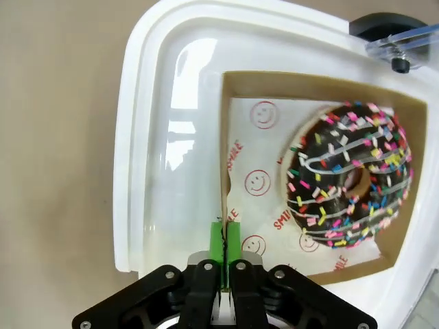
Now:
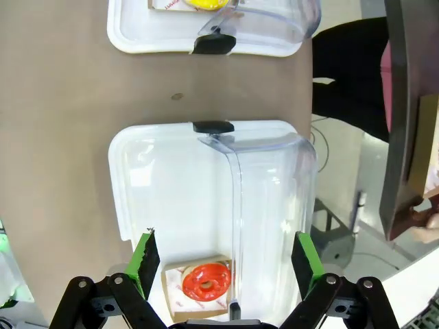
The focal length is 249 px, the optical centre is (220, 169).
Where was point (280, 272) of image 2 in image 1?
out of view
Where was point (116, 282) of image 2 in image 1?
on the gripper
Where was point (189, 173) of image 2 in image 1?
hidden
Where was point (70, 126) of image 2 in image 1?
out of view
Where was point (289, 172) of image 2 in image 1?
out of view
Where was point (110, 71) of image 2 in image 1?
out of view
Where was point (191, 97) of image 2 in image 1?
out of view
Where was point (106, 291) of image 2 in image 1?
on the gripper
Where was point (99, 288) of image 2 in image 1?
on the gripper
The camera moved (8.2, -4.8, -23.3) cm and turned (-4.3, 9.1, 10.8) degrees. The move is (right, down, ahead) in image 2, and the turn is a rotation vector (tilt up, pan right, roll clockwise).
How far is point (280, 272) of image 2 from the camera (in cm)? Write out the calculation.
In image 1: out of view, so can't triangulate
Depth by eye ≈ 48.1 cm
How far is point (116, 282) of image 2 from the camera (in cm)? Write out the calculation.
In image 1: it moves with the camera, so can't triangulate
Depth by eye ≈ 8.8 cm
